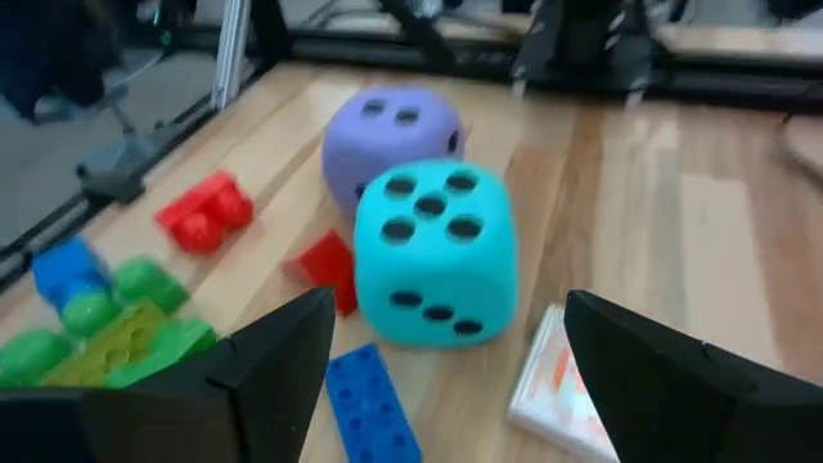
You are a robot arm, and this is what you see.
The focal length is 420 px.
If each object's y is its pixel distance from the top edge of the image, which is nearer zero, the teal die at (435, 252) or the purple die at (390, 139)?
the purple die

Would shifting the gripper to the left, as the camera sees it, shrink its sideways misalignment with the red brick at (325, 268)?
yes

